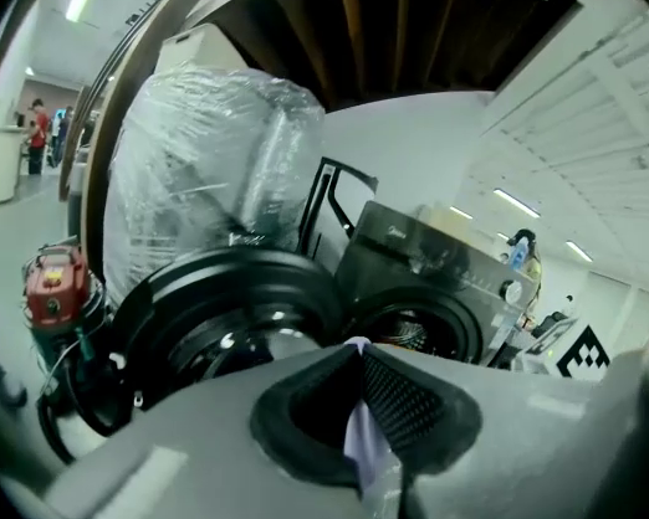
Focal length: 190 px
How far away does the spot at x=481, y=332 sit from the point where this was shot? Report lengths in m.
0.415m
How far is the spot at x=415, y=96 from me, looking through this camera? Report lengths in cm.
116.4cm
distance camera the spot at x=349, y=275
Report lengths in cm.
49.5cm
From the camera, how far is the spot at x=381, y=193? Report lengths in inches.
57.8in
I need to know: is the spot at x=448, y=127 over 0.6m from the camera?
yes
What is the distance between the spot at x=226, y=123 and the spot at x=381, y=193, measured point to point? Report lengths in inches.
52.9in
